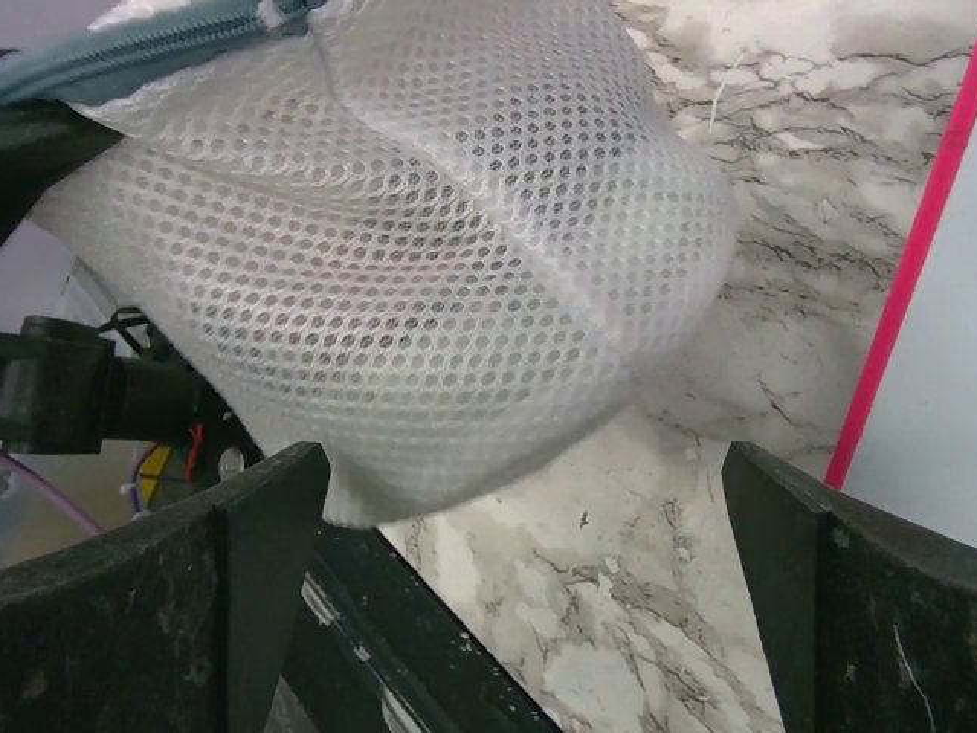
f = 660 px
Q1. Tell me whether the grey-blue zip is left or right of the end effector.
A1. left

